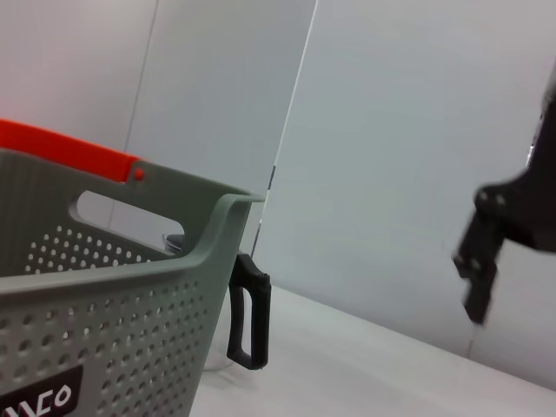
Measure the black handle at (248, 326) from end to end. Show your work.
True size ≈ 10.5 cm
Opposite edges: (247, 368), (251, 259)
Apparent size = √((251 - 247)² + (368 - 259)²) = 109 px
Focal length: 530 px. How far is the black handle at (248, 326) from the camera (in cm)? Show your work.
Distance from the camera = focal length · true size / apparent size = 530 · 10.5 / 109 = 51.1 cm
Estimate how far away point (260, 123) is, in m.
0.850
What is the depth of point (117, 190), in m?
0.418
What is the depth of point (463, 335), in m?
0.821
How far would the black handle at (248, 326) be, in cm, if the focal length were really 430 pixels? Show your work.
Distance from the camera = focal length · true size / apparent size = 430 · 10.5 / 109 = 41.4 cm
